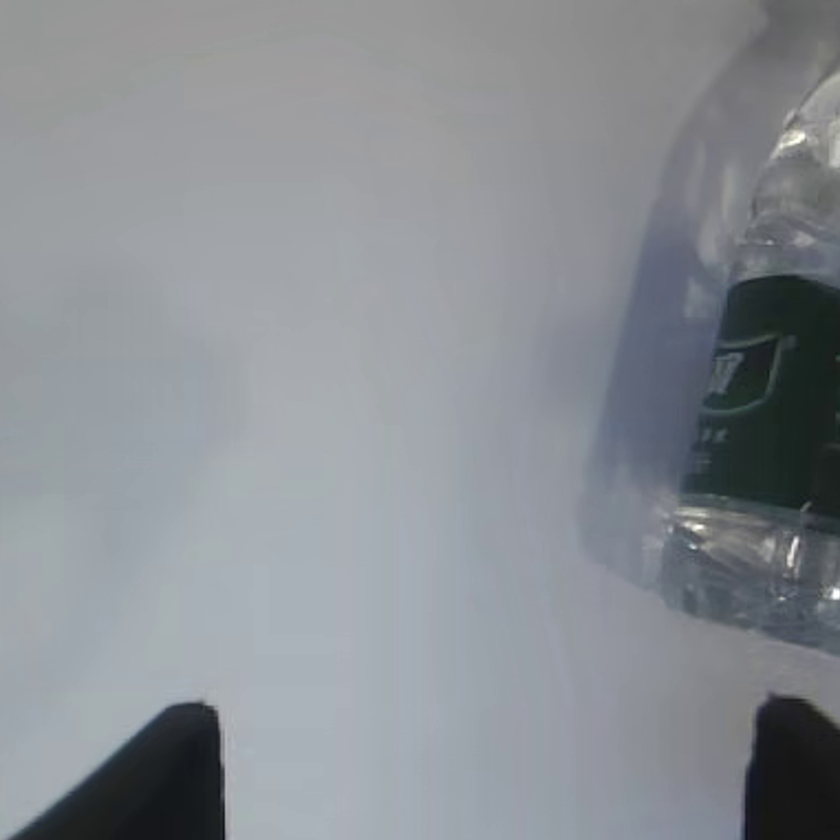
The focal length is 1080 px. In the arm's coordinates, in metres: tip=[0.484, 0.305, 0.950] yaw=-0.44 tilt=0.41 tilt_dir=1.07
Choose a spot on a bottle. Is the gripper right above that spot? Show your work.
Bottle: pixel (834, 397)
Spot straight below the gripper: (458, 634)
Offset right in the picture ~ 0.082 m
Offset up in the picture ~ 0.058 m
Picture right, in the arm's axes = (cos(yaw), sin(yaw)) = (cos(-0.44), sin(-0.44)) = (0.905, -0.426)
Picture up, in the arm's axes = (-sin(yaw), cos(yaw)) = (0.426, 0.905)
Move = offset right * picture right + offset up * picture up = 0.082 * (0.905, -0.426) + 0.058 * (0.426, 0.905) = (0.099, 0.018) m
New position = tip + move = (0.484, 0.305) + (0.099, 0.018) = (0.583, 0.323) m
Length of the move = sqrt(0.099**2 + 0.018**2) = 0.101 m
Lined up (within 0.02 m)? 0.101 >= 0.02, so no
